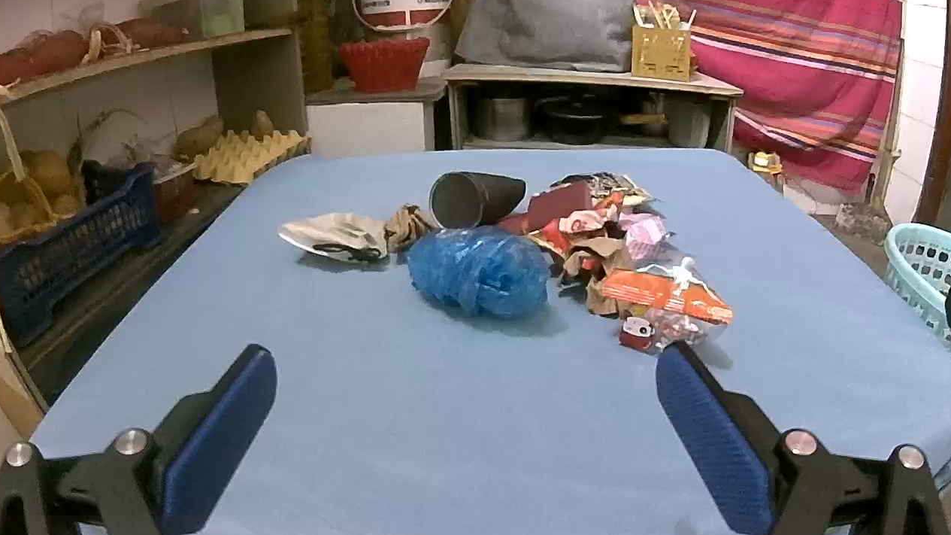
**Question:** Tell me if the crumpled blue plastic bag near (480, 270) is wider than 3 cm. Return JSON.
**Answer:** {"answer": true}

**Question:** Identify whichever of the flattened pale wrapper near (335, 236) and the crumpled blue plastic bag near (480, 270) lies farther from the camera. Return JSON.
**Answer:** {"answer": "flattened pale wrapper"}

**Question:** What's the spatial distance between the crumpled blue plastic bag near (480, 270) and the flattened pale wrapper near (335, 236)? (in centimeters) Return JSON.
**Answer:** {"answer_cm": 15.3}

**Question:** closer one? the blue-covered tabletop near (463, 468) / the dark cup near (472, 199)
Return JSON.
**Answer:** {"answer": "blue-covered tabletop"}

